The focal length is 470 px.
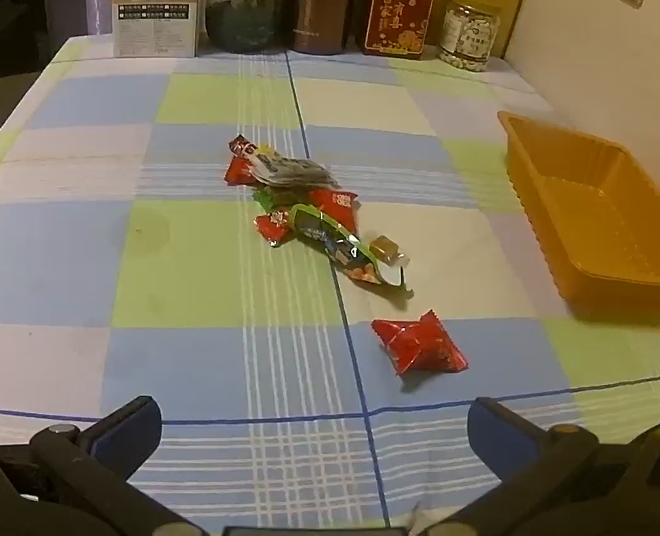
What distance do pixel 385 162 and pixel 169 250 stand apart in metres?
0.267

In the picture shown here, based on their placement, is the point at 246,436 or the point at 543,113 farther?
the point at 543,113

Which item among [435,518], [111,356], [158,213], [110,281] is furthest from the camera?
[158,213]

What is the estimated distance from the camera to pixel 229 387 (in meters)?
0.308

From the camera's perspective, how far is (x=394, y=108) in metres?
0.634

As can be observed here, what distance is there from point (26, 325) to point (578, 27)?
34.83 inches

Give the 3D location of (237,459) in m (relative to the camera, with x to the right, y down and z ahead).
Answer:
(-0.057, 0.120, 0.275)

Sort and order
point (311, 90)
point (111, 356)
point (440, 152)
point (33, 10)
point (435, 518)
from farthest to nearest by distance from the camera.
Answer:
1. point (33, 10)
2. point (311, 90)
3. point (440, 152)
4. point (111, 356)
5. point (435, 518)

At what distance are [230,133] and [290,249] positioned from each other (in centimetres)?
20.0

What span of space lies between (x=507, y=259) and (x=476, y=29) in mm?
519

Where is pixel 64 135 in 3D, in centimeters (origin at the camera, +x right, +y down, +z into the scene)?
(-31.3, -16.1, 48.3)

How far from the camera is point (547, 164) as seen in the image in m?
0.562

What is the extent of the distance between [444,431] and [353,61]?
63.2 centimetres

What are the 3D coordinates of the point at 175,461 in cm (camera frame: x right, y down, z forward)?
(-9.6, 12.0, 26.5)

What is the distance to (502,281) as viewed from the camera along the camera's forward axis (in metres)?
0.419

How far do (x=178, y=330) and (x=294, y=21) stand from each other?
0.593 meters

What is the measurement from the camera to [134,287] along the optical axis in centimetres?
35.2

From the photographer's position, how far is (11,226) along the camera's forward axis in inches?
14.71

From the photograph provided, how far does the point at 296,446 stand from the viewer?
0.944 ft

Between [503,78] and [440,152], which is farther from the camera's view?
[503,78]

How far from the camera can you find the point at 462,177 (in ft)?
1.752

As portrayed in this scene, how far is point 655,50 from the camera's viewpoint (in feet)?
1.658

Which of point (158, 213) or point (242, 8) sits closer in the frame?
point (158, 213)
